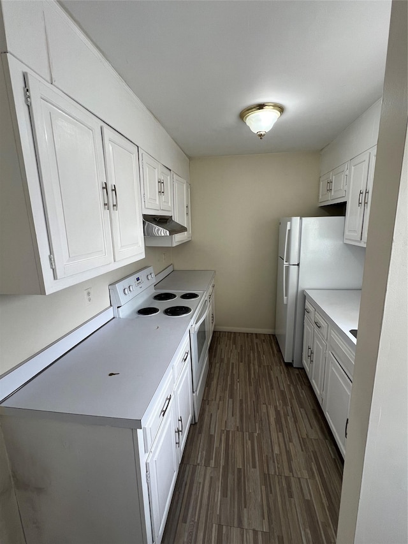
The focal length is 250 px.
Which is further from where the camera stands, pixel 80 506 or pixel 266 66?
pixel 266 66

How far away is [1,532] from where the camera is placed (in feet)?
3.59

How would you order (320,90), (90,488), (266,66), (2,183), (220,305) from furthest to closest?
1. (220,305)
2. (320,90)
3. (266,66)
4. (90,488)
5. (2,183)

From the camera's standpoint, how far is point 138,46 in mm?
1217

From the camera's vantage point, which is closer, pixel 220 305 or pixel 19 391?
pixel 19 391

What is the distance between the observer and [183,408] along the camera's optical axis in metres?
1.72

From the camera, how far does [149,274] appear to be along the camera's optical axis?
2.61m

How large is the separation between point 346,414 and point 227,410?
3.29ft

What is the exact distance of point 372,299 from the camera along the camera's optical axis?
0.72m

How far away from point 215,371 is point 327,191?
241 cm

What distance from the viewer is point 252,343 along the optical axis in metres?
3.45

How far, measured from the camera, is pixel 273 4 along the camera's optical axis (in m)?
0.99

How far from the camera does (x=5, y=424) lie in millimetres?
1073

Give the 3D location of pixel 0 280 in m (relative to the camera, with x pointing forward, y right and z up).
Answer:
(0.96, -0.78, -0.03)

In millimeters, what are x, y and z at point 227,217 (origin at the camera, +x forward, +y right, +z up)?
(3496, 323, 762)

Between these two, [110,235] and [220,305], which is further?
[220,305]

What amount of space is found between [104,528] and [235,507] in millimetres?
773

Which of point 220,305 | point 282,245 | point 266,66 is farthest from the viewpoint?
point 220,305

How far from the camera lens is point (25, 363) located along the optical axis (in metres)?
1.18

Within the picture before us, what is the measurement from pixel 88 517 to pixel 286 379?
2.10m

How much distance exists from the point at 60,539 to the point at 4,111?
1795mm

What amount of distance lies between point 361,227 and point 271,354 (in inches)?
71.9

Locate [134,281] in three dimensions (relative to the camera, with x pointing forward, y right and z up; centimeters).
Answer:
(222, -62, -8)
